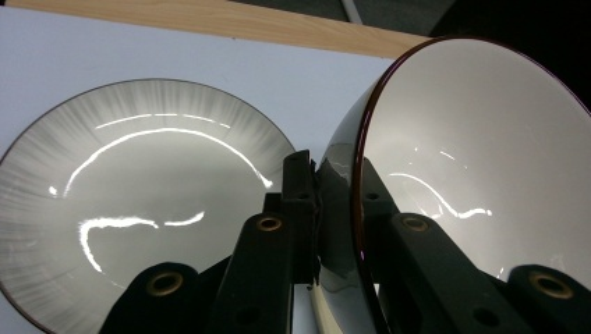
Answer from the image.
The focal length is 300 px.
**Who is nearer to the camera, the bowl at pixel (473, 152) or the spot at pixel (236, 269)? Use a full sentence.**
From the camera's viewpoint, the closer of the bowl at pixel (473, 152) and the spot at pixel (236, 269) is the spot at pixel (236, 269).

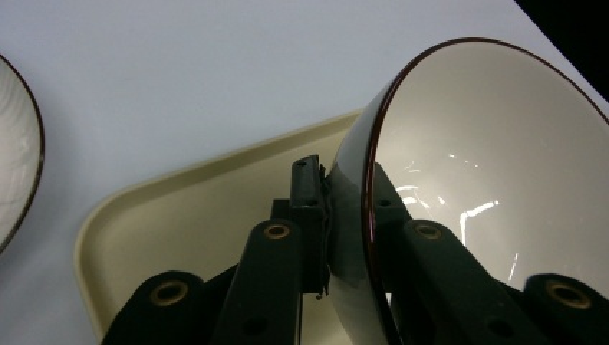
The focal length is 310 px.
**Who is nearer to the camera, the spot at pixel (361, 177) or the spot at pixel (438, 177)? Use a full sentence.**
From the camera's viewpoint, the closer of the spot at pixel (361, 177) and the spot at pixel (438, 177) is the spot at pixel (361, 177).

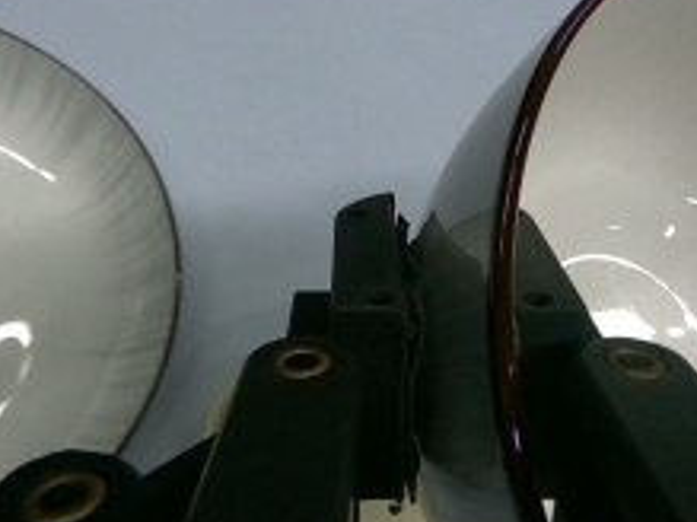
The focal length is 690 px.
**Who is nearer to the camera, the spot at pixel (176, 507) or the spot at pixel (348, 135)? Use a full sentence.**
From the camera's viewpoint, the closer of the spot at pixel (176, 507) and the spot at pixel (348, 135) is the spot at pixel (176, 507).

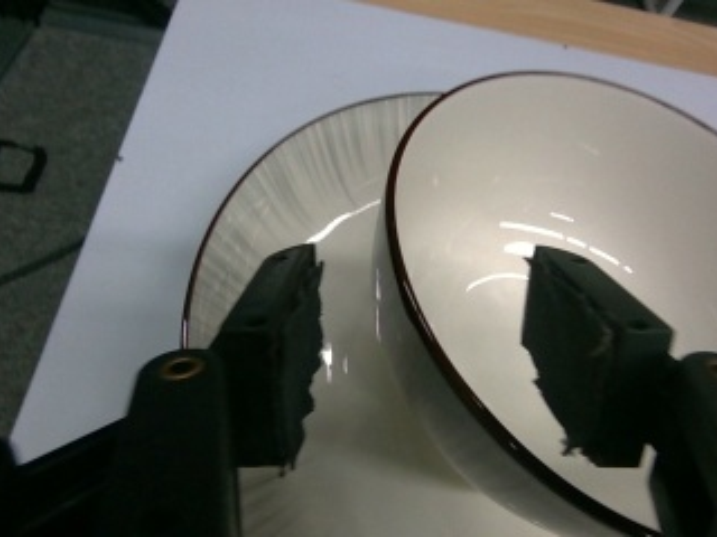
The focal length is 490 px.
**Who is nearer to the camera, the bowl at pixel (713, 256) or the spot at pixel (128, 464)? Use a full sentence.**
From the camera's viewpoint, the closer of the bowl at pixel (713, 256) and the spot at pixel (128, 464) is the spot at pixel (128, 464).

